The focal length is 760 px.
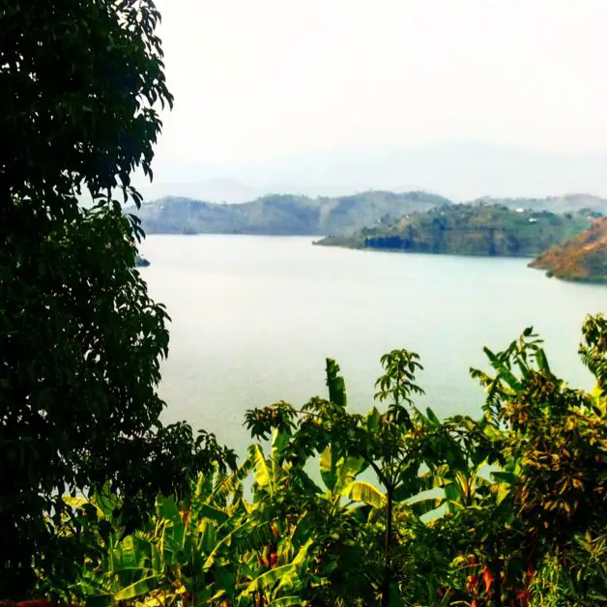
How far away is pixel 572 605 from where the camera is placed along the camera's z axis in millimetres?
4348

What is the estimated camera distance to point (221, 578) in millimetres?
7621

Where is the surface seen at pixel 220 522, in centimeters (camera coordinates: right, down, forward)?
(-87, 233, 835)

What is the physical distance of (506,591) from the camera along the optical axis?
9157 millimetres

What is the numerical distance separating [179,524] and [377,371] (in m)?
16.3

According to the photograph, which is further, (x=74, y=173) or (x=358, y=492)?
(x=358, y=492)

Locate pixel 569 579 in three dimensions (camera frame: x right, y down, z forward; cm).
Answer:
(155, 160, 439)

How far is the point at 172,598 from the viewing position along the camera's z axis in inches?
309

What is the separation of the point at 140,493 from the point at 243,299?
38533 millimetres

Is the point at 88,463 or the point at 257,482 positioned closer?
the point at 88,463

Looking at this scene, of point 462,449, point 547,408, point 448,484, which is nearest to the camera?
point 462,449

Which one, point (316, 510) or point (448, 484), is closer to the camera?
point (316, 510)

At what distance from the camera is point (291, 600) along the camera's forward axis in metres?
6.97

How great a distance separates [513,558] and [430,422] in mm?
1299

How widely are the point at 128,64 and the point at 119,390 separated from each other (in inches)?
102

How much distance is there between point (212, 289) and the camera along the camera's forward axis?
50375 mm

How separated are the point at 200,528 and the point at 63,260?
12.2 ft

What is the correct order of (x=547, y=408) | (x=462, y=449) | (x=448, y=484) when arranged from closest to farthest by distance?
(x=462, y=449) → (x=547, y=408) → (x=448, y=484)

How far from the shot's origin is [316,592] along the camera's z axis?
6212 millimetres

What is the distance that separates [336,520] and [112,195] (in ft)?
9.34

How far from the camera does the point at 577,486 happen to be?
476 cm

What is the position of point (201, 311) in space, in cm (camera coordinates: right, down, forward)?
(-504, 38, 3841)

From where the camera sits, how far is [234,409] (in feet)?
58.5
